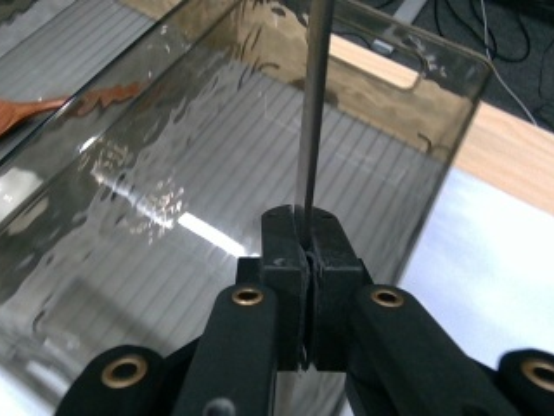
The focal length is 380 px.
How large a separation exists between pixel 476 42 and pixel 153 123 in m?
1.45

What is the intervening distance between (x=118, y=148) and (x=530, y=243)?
0.27 metres

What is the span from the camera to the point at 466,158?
0.30 metres

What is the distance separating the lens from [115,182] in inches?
8.75

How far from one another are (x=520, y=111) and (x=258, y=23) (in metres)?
1.23

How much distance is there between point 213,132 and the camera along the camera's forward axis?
0.895 ft

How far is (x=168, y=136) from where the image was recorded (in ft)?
0.81

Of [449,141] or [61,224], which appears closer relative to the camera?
[61,224]

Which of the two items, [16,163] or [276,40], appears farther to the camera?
[276,40]

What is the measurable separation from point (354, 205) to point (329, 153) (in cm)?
4.4

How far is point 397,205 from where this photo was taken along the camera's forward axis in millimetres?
258

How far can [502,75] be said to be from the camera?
50.26 inches

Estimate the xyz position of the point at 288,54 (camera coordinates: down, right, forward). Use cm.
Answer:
(-11.7, 0.8, 28.7)

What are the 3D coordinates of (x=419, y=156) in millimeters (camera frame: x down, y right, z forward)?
(-37, 103, 278)

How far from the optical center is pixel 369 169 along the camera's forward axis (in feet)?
0.89

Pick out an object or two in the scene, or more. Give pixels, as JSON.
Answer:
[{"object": "thin metal utensil handle", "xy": [312, 104]}]

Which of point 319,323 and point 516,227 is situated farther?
point 516,227

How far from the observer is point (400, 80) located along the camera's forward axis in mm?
259
